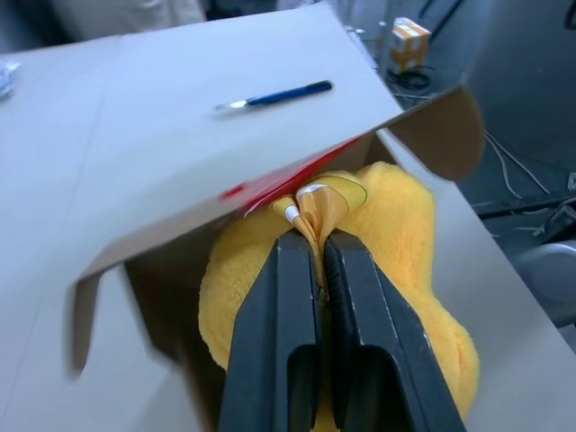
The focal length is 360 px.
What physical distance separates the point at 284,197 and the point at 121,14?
950mm

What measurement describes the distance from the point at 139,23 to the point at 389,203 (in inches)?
37.62

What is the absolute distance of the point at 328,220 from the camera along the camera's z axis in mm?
101

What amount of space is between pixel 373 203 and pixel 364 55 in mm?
519

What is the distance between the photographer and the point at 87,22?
2.818 ft

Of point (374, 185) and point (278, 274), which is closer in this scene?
point (278, 274)

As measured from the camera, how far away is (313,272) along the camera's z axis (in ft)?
0.24

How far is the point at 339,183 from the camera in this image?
115 millimetres

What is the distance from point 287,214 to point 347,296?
0.131 ft

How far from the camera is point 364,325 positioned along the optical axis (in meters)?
0.06

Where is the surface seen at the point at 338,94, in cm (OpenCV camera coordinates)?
(7.2, -17.0, 49.1)

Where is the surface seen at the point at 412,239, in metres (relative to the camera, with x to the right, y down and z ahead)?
(0.041, 0.007, 0.115)

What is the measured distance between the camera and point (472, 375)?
9.5cm

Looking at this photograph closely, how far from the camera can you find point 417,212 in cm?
12.2

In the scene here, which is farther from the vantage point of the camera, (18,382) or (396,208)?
(18,382)

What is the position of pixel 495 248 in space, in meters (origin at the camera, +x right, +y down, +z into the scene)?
(0.181, 0.028, 0.307)

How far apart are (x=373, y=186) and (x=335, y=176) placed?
0.01 meters

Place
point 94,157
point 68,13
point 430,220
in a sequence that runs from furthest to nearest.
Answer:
1. point 68,13
2. point 94,157
3. point 430,220

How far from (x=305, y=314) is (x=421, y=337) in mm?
21

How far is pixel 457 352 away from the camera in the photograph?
0.303 ft

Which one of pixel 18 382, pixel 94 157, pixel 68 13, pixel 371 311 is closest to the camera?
pixel 371 311

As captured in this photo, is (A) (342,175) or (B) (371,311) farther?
(A) (342,175)

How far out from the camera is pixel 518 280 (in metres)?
0.29
